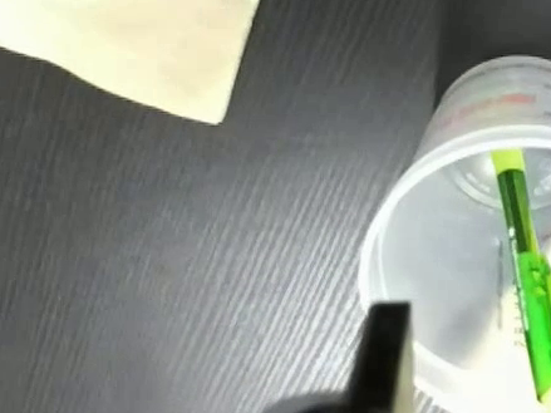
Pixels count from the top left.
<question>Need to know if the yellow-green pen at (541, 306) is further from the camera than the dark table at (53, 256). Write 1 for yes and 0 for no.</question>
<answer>0</answer>
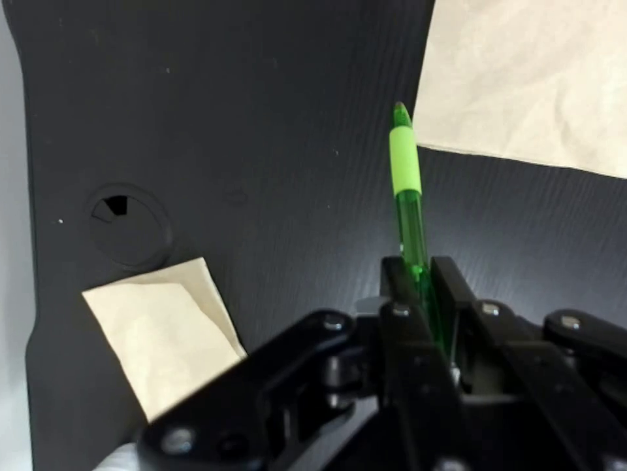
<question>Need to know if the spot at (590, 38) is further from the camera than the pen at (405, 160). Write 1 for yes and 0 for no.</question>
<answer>1</answer>
